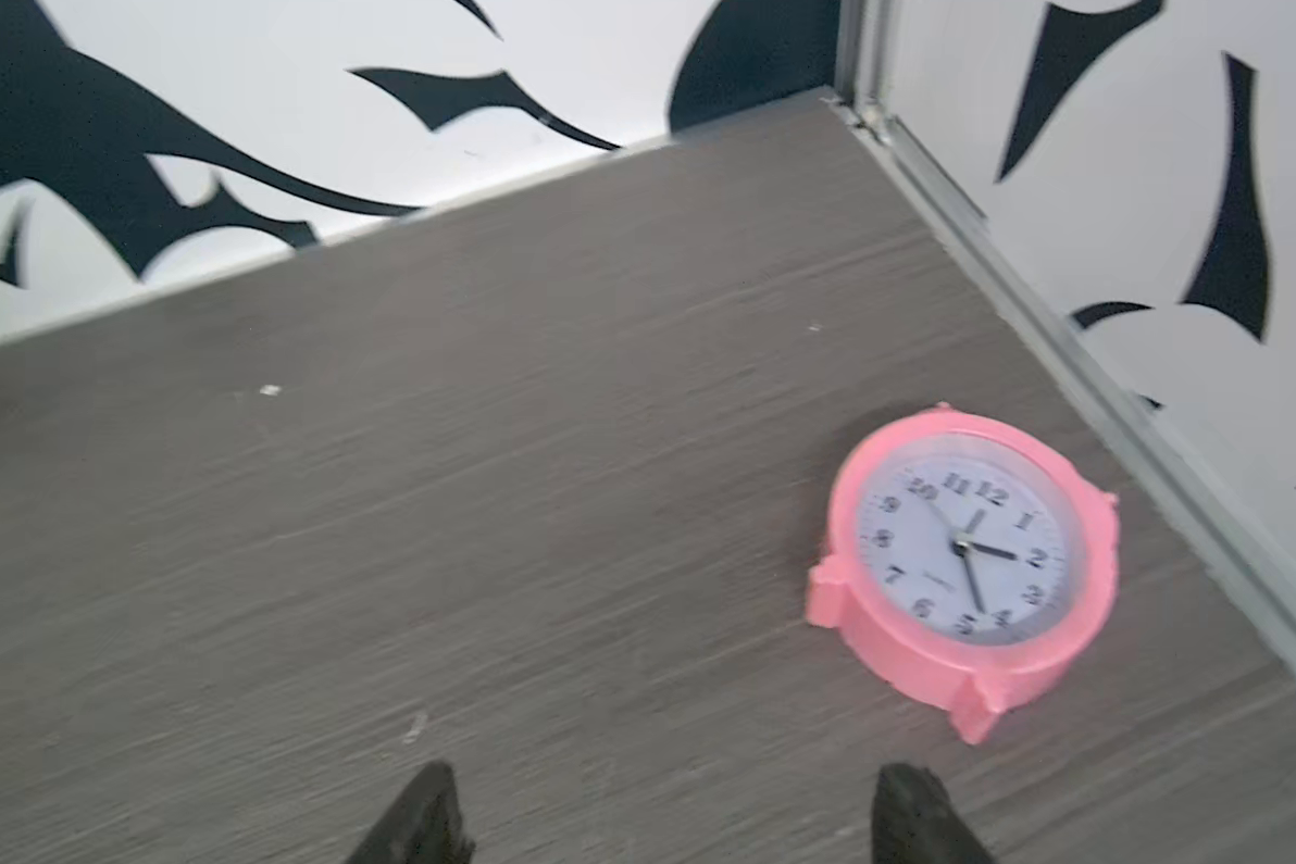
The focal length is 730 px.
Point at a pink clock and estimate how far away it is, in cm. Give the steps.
Location: (963, 581)
Edge pixels: (876, 673), (1046, 446)
Size in pixels = √((1046 - 876)² + (673 - 446)²) = 284 px
Real size ≈ 10.9 cm
Distance from the camera = focal length × real size / size in pixels = 730 × 10.9 / 284 = 28.0 cm
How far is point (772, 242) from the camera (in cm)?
44.9
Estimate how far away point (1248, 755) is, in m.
0.26
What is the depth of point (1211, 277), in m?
0.35
